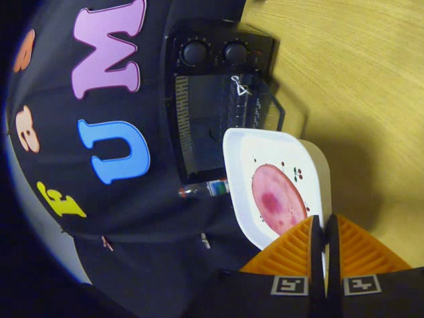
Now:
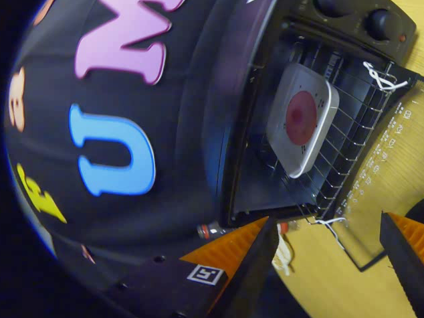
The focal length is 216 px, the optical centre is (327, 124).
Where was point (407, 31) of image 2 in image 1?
[261, 46]
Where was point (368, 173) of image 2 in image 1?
hidden
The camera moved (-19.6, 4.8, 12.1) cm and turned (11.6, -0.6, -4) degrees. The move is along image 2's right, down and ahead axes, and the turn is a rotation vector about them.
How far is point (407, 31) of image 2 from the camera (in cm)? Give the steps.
In image 1: (261, 46)
Lens distortion: too large to triangulate
Depth ≈ 23.5 cm
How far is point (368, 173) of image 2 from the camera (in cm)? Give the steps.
In image 1: hidden, so can't triangulate
Depth ≈ 27.3 cm
